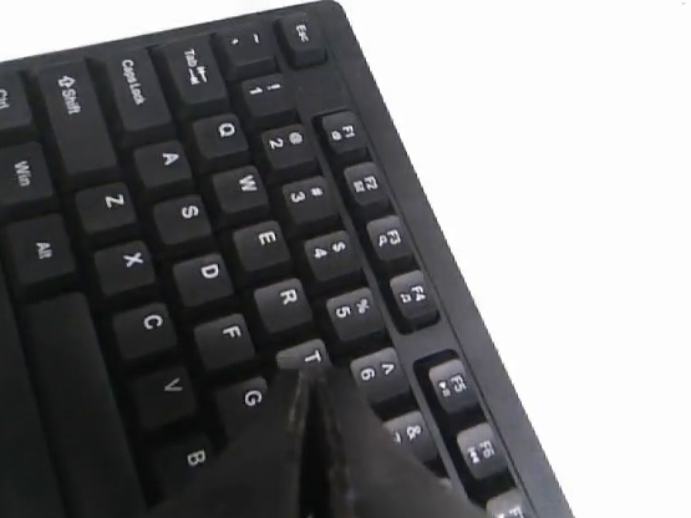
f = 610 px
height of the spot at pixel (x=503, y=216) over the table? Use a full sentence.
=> Measured up from the table, the spot at pixel (x=503, y=216) is at 0 millimeters.
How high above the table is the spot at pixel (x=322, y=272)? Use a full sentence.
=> The spot at pixel (x=322, y=272) is 23 millimeters above the table.
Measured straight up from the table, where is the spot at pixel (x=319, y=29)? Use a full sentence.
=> Relative to the table, the height of the spot at pixel (x=319, y=29) is 21 millimeters.
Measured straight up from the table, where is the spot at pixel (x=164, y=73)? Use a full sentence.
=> Measured up from the table, the spot at pixel (x=164, y=73) is at 19 millimeters.
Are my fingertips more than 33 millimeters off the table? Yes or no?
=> Yes.
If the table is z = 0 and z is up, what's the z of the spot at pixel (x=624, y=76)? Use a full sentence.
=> Measured up from the table, the spot at pixel (x=624, y=76) is at 0 millimeters.
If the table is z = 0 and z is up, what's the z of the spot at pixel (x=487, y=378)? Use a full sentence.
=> Measured up from the table, the spot at pixel (x=487, y=378) is at 23 millimeters.
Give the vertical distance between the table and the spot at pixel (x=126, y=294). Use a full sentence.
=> Relative to the table, the height of the spot at pixel (x=126, y=294) is 19 millimeters.
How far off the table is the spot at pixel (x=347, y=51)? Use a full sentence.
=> Relative to the table, the height of the spot at pixel (x=347, y=51) is 20 millimeters.
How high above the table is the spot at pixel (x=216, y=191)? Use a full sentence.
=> The spot at pixel (x=216, y=191) is 21 millimeters above the table.
